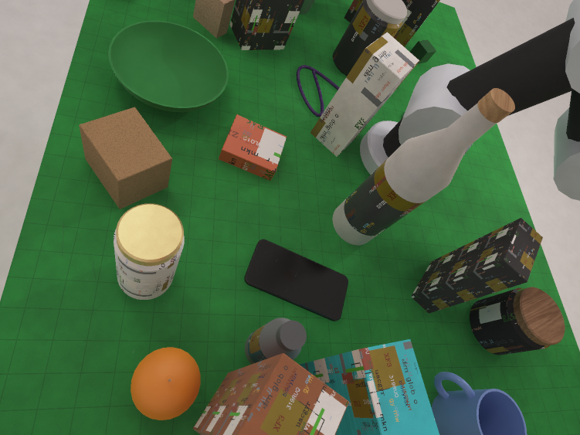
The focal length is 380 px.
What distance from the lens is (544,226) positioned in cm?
225.8

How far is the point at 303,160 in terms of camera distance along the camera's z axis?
25.46 inches

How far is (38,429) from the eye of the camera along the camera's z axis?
1.226ft

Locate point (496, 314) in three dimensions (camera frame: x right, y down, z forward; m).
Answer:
(0.313, 0.146, 0.573)

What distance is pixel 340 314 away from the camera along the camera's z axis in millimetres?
537

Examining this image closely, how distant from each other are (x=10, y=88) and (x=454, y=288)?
1699 millimetres

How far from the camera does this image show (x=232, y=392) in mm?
361

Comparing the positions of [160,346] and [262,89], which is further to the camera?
[262,89]

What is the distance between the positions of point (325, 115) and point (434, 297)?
0.339 m

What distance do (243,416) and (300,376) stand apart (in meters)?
0.050

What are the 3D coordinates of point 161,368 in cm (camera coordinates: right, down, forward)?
(-12.9, 15.3, 37.9)

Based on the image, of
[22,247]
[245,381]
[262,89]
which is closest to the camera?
[245,381]

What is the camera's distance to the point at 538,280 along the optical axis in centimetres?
72.8

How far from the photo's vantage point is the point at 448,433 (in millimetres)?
499

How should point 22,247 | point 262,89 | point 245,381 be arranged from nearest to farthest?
point 245,381 < point 22,247 < point 262,89

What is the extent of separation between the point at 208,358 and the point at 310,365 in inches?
4.93

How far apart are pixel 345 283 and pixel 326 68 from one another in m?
0.457

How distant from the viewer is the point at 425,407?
1.136 feet

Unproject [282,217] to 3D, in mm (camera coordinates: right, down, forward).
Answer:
(-12, 0, 582)

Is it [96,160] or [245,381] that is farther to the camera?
[96,160]

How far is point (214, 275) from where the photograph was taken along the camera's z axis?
0.505 metres

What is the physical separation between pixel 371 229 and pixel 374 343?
0.165 m
